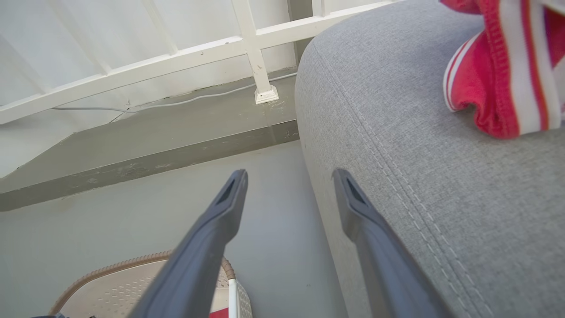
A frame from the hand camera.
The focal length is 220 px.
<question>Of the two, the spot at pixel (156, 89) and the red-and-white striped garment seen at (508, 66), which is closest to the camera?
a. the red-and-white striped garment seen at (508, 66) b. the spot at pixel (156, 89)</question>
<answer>a</answer>
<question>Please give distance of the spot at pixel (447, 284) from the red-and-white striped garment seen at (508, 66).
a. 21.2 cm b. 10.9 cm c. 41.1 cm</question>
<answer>b</answer>
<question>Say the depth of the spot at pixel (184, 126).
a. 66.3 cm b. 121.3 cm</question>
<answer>a</answer>
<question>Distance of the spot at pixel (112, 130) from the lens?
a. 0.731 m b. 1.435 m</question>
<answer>a</answer>
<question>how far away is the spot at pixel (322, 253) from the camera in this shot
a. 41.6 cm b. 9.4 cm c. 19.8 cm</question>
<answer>a</answer>
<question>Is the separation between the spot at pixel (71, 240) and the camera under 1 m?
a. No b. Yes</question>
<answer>b</answer>
